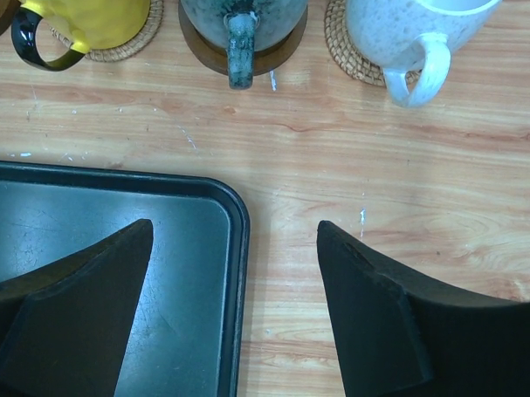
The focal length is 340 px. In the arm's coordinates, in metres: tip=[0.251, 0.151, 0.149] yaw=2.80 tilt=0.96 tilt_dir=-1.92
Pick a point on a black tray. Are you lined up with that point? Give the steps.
Black tray: pixel (36, 213)
Spot straight below the gripper: (237, 224)
Offset right in the picture ≈ -0.168 m
Offset up in the picture ≈ 0.008 m
Picture right, in the arm's axes = (cos(yaw), sin(yaw)) = (cos(2.80), sin(2.80)) = (-0.942, 0.335)
Picture up, in the arm's axes = (-sin(yaw), cos(yaw)) = (-0.335, -0.942)
Move = offset right * picture right + offset up * picture up = -0.168 * (-0.942, 0.335) + 0.008 * (-0.335, -0.942) = (0.156, -0.064) m
New position = tip + move = (0.251, 0.151) + (0.156, -0.064) = (0.407, 0.087) m
Distance to move = sqrt(0.156^2 + (-0.064)^2) = 0.169 m
Lined up (within 0.02 m)? 0.169 >= 0.02, so no
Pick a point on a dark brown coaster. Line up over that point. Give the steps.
Dark brown coaster: pixel (212, 56)
Spot straight below the gripper: (237, 224)
Offset right in the picture ≈ -0.022 m
Offset up in the picture ≈ 0.139 m
Picture right, in the arm's axes = (cos(yaw), sin(yaw)) = (cos(2.80), sin(2.80)) = (-0.942, 0.335)
Picture up, in the arm's axes = (-sin(yaw), cos(yaw)) = (-0.335, -0.942)
Move = offset right * picture right + offset up * picture up = -0.022 * (-0.942, 0.335) + 0.139 * (-0.335, -0.942) = (-0.026, -0.138) m
New position = tip + move = (0.251, 0.151) + (-0.026, -0.138) = (0.225, 0.013) m
Distance to move = sqrt((-0.026)^2 + (-0.138)^2) = 0.140 m
Lined up before the move (within 0.02 m)? 0.140 >= 0.02, so no
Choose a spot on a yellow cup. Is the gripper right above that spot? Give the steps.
Yellow cup: pixel (99, 13)
Spot straight below the gripper: (237, 224)
Offset right in the picture ≈ -0.093 m
Offset up in the picture ≈ 0.143 m
Picture right, in the arm's axes = (cos(yaw), sin(yaw)) = (cos(2.80), sin(2.80)) = (-0.942, 0.335)
Picture up, in the arm's axes = (-sin(yaw), cos(yaw)) = (-0.335, -0.942)
Move = offset right * picture right + offset up * picture up = -0.093 * (-0.942, 0.335) + 0.143 * (-0.335, -0.942) = (0.040, -0.166) m
New position = tip + move = (0.251, 0.151) + (0.040, -0.166) = (0.291, -0.015) m
Distance to move = sqrt(0.040^2 + (-0.166)^2) = 0.171 m
Lined up (within 0.02 m)? 0.171 >= 0.02, so no
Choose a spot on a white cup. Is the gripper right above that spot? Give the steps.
White cup: pixel (406, 23)
Spot straight below the gripper: (237, 224)
Offset right in the picture ≈ 0.108 m
Offset up in the picture ≈ 0.127 m
Picture right, in the arm's axes = (cos(yaw), sin(yaw)) = (cos(2.80), sin(2.80)) = (-0.942, 0.335)
Picture up, in the arm's axes = (-sin(yaw), cos(yaw)) = (-0.335, -0.942)
Move = offset right * picture right + offset up * picture up = 0.108 * (-0.942, 0.335) + 0.127 * (-0.335, -0.942) = (-0.144, -0.083) m
New position = tip + move = (0.251, 0.151) + (-0.144, -0.083) = (0.107, 0.068) m
Distance to move = sqrt((-0.144)^2 + (-0.083)^2) = 0.166 m
Lined up (within 0.02 m)? 0.166 >= 0.02, so no
